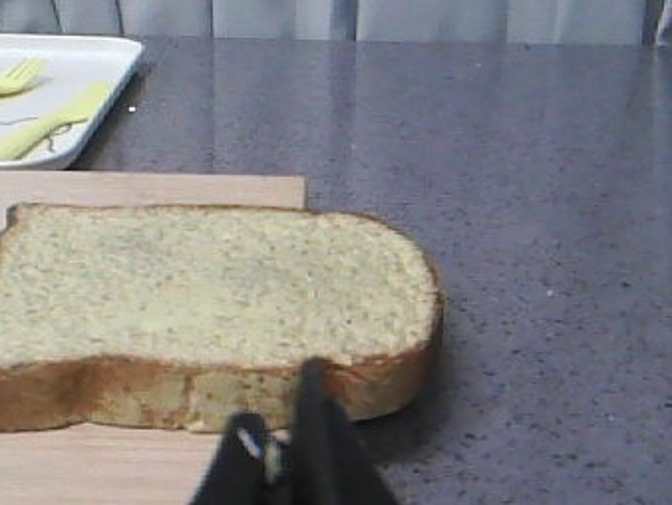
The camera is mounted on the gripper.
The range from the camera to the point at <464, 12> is 0.755 metres.
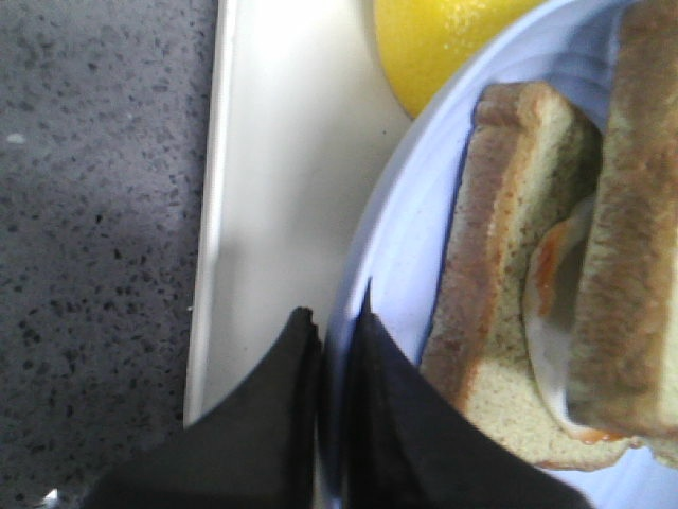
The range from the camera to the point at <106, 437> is 0.133 metres.
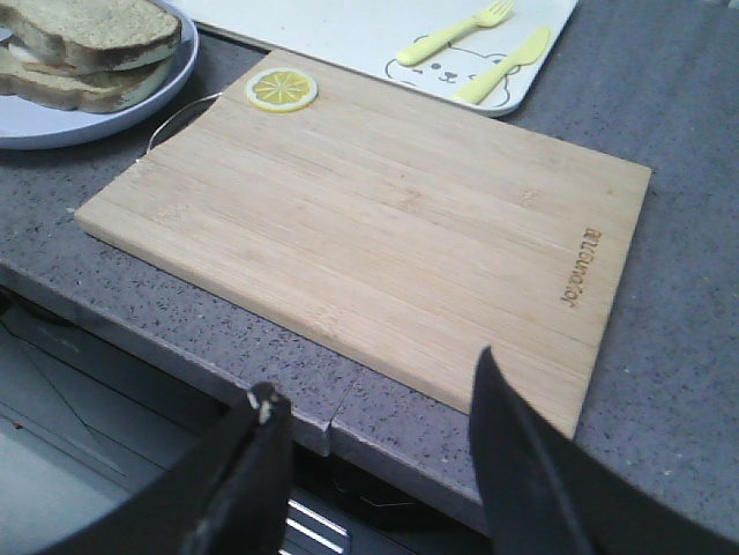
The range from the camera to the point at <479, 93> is 0.488 metres.
